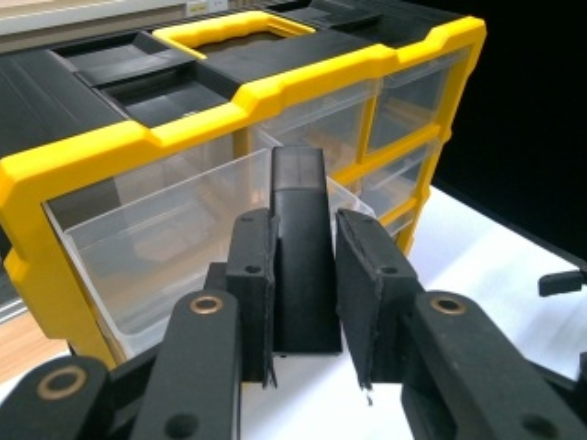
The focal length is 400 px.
<question>From where the camera sits, does the spot at pixel [393, 129] lie nearer than the spot at pixel [26, 138]?</question>
<answer>Nope.</answer>
<question>Estimate how far from the lens the spot at pixel [422, 50] is. Answer in inches. A rough figure will do.</question>
<answer>12 inches.</answer>
<question>How far into the scene is the spot at pixel [431, 101], counting from the camera (inches)? A rough figure will do.</question>
<answer>15 inches.</answer>
<question>Could you estimate how far the spot at pixel [292, 123] is from the camera (inches)? A rough figure will do.</question>
<answer>10 inches.</answer>
<question>Work out how far the spot at pixel [400, 191] is from the camera's viewpoint. Answer in inches. A rough figure will do.</question>
<answer>18 inches.</answer>
<question>Camera-to-spot at pixel [177, 151] range (inches)? A rough figure will do.</question>
<answer>8 inches.</answer>
